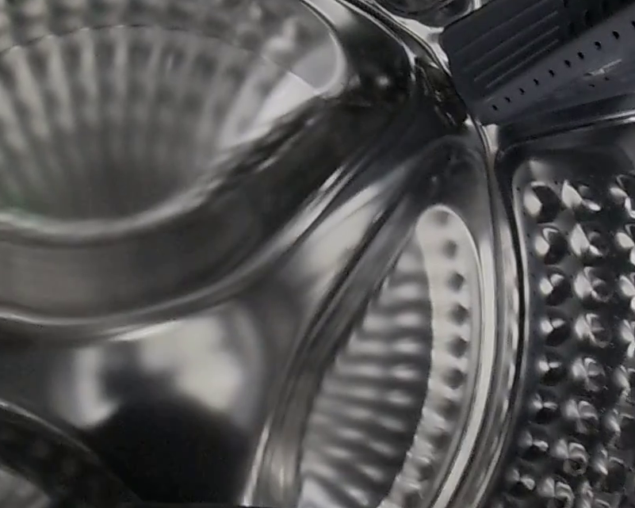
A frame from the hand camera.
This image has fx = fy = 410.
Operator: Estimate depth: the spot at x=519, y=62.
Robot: 0.193 meters.
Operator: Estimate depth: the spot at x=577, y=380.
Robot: 0.242 meters.
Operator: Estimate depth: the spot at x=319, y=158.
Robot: 0.227 meters.
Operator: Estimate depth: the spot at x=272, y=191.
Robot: 0.207 meters.
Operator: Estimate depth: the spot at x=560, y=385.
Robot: 0.251 meters.
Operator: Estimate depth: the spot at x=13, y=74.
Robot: 0.170 meters.
